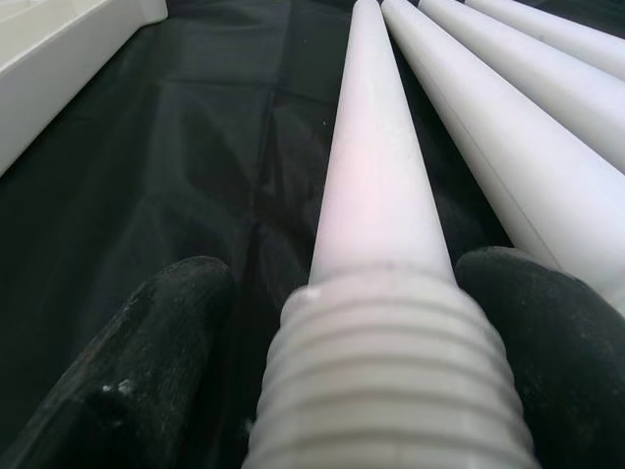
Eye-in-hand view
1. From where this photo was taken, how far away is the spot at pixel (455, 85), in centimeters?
around 16.4 centimetres
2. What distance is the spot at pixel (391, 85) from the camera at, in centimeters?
around 14.9 centimetres
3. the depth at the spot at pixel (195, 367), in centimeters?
around 6.8 centimetres
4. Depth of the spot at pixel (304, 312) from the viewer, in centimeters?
around 7.1 centimetres
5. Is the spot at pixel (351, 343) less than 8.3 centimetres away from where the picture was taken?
yes
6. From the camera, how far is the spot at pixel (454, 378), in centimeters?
around 6.0 centimetres
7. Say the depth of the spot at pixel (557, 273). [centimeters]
around 7.1 centimetres
